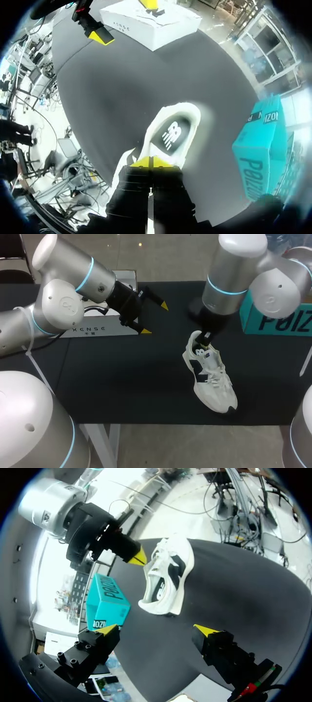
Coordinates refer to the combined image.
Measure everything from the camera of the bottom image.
* **the shoe at [167, 577] depth value:** 26.3 cm.
* **width (the shoe at [167, 577]):** 13.4 cm.
